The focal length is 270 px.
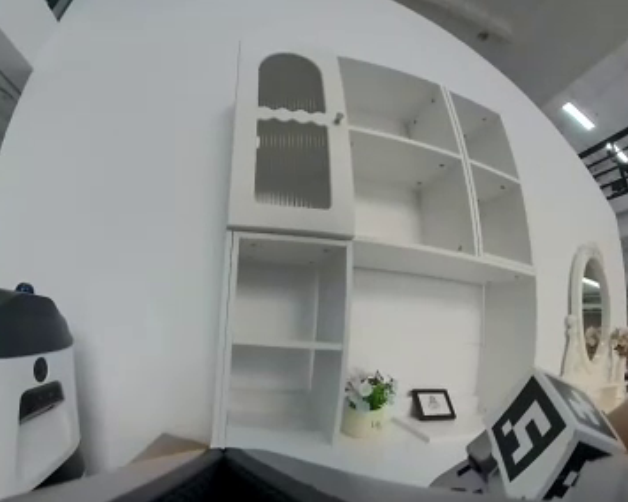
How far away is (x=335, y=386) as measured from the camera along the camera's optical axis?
59.9 centimetres

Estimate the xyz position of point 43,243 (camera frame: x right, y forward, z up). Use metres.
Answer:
(-0.946, 0.661, 0.095)

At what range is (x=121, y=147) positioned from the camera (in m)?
0.83

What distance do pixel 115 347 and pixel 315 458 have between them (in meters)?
0.68

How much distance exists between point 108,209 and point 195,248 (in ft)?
1.17

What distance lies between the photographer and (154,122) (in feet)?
2.90

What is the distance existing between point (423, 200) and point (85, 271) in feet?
4.01

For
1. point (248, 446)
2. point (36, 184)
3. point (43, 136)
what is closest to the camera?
point (248, 446)

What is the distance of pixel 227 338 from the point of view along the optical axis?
528mm

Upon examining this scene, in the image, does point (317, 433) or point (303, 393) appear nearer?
point (317, 433)

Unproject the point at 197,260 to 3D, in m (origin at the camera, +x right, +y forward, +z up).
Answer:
(-0.356, 0.780, -0.020)

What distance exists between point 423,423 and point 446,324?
369mm

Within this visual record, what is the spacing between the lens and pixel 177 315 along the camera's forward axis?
2.359ft

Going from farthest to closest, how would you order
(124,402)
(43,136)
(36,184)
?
(43,136), (36,184), (124,402)

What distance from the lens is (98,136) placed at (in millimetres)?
820

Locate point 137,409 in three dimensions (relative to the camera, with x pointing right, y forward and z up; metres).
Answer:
(-0.533, 0.602, -0.483)

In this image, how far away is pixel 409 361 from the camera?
2.977 feet

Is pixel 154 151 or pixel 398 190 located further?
pixel 398 190

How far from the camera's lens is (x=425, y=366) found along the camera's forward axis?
3.019ft

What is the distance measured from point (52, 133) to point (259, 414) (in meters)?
1.40

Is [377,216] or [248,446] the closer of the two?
[248,446]

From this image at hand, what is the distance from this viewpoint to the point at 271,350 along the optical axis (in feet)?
2.57

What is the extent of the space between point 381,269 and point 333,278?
290mm
